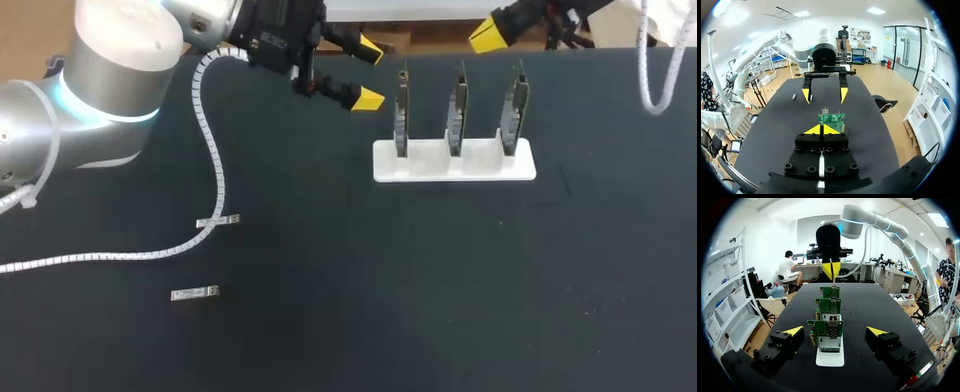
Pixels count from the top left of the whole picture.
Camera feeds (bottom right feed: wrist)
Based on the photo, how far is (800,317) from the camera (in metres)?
0.36

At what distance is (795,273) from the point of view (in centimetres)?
210.6

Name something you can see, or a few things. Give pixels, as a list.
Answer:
- metal network ports (830, 318)

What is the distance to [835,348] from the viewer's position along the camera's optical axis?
18.0cm

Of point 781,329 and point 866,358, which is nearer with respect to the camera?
point 866,358

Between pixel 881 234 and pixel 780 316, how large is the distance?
3.61m

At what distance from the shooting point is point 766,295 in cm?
132.5

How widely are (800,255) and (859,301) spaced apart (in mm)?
2854

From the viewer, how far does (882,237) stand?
85.91 inches

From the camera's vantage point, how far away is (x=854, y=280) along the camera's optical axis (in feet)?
9.03

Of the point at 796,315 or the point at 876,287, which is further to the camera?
the point at 876,287

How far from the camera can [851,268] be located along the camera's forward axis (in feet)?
8.80

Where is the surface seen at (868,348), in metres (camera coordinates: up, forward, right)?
(-0.171, 0.224, 0.112)

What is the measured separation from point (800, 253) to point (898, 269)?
3572 mm

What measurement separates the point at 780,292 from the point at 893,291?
265.0 centimetres

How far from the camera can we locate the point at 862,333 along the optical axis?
0.939ft

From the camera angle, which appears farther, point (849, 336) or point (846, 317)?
point (846, 317)

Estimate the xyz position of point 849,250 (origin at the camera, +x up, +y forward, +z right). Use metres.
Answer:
(0.142, 0.226, 0.046)
